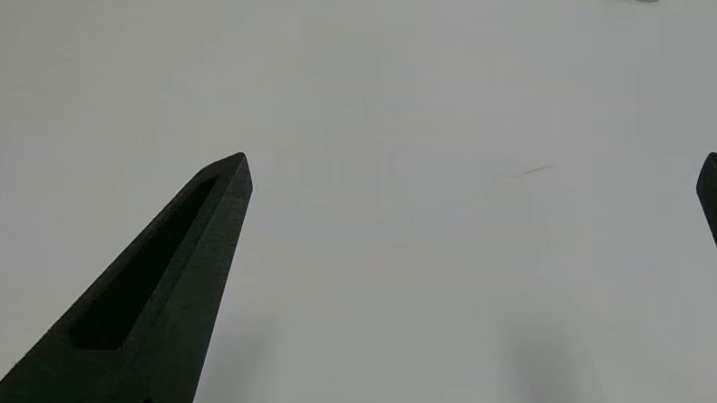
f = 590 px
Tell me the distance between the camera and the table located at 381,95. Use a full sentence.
From the lens, the table located at 381,95 is about 0.310 meters away.
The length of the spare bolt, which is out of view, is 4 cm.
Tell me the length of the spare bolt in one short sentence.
The spare bolt is 4 cm long.
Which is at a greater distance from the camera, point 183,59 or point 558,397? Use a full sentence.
Between point 558,397 and point 183,59, the one that lies farther from the camera is point 183,59.
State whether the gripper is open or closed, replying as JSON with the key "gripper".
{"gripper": "open"}
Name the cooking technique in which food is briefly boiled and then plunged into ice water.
Blanching
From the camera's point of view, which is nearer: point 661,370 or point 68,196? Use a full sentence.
Between point 68,196 and point 661,370, the nearer to the camera turns out to be point 661,370.
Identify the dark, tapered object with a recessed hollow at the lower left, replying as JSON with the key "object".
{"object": "gripper finger"}
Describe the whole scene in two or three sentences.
The view looks onto a plain, pale grey-white surface with a faint thin mark on it and soft shadows near the bottom. A dark, tapered finger comes in from the lower left, and the tip of another shows at the right edge. A small part of something is just visible at the top edge, towards the right.
